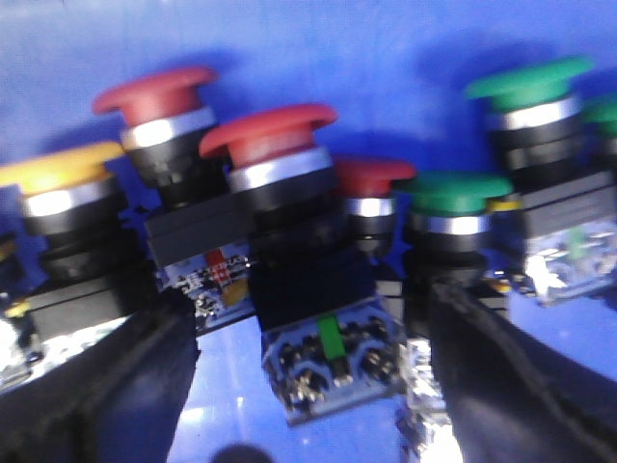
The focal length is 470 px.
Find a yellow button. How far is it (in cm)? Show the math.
Position in the image: (63, 169)
Edges: (58, 151), (66, 187)
Span in the image = sqrt((66 - 58)^2 + (187 - 151)^2) = 37 px
True span: about 1.1 cm
Depth = focal length * true span / span in the image = 470 * 1.1 / 37 = 14.0 cm
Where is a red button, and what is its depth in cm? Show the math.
Position in the image: (364, 176)
Edges: (375, 157), (375, 196)
Span in the image = 196 - 157 = 39 px
True span: about 1.2 cm
Depth = focal length * true span / span in the image = 470 * 1.2 / 39 = 14.5 cm
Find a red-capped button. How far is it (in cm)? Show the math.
Position in the image: (166, 94)
Edges: (150, 75), (161, 117)
Span in the image = sqrt((161 - 150)^2 + (117 - 75)^2) = 43 px
True span: about 1.2 cm
Depth = focal length * true span / span in the image = 470 * 1.2 / 43 = 13.1 cm
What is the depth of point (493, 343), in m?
0.085
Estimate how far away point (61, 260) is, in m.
0.135
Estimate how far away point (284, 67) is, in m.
0.165
